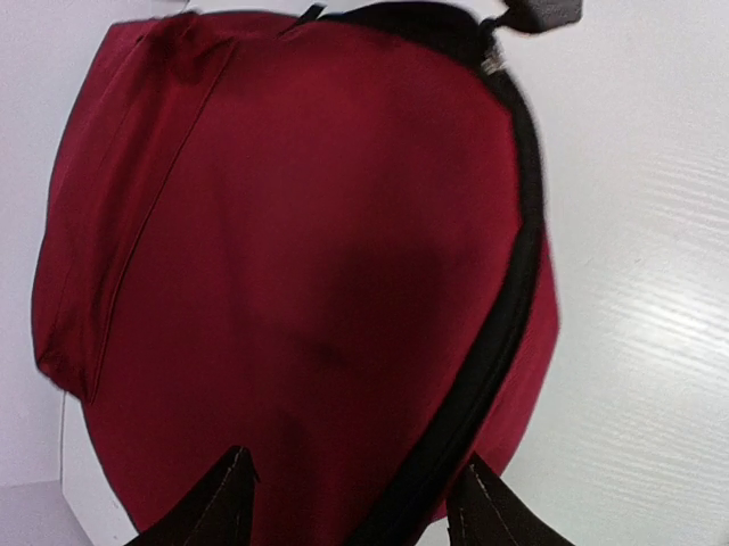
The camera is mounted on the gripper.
The spot at pixel (x=56, y=511) or the spot at pixel (x=235, y=526), which one's closer? Use a full sentence.
Weighing the spot at pixel (x=235, y=526) against the spot at pixel (x=56, y=511) for camera distance, the nearer is the spot at pixel (x=235, y=526).
Is the spot at pixel (x=589, y=266) more distant from the camera than 13 in? Answer yes or no.
No.
Which of the spot at pixel (x=67, y=92) and the spot at pixel (x=559, y=327) is at the greater distance from the camera? Use a full sentence.
Of the spot at pixel (x=67, y=92) and the spot at pixel (x=559, y=327), the camera is farther from the spot at pixel (x=67, y=92).
Any idea how far the spot at pixel (x=514, y=476) is from the spot at pixel (x=469, y=511) (inches)? Use a full sentence.
The Euclidean distance from the spot at pixel (x=514, y=476) to the spot at pixel (x=469, y=511) measures 5 in.
How far back from the lens is the spot at pixel (x=469, y=511) (inches)? Use a full sentence.
Seen from the camera, the spot at pixel (x=469, y=511) lies at a depth of 3 in.
